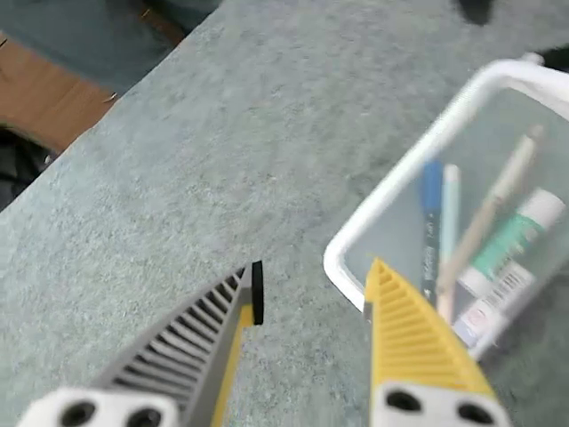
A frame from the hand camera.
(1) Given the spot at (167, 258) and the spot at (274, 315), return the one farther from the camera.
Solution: The spot at (167, 258).
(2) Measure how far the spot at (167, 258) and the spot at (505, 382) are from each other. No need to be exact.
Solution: Around 11in.
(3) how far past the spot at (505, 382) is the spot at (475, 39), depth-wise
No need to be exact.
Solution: Around 3in.
